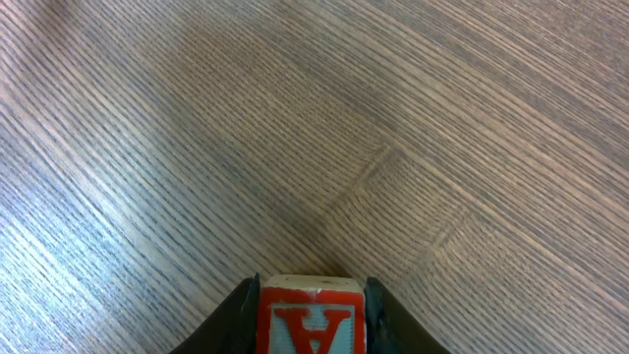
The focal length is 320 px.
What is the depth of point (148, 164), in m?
0.128
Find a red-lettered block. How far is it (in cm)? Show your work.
Pixel: (311, 310)
Opposite edges: (257, 314), (364, 314)
Span in pixels = 364 - 257 = 107 px
Actual span ≈ 2.7 cm
Depth = focal length * actual span / span in pixels = 320 * 2.7 / 107 = 8.1 cm
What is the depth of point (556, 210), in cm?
11.8
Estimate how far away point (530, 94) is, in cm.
12.7
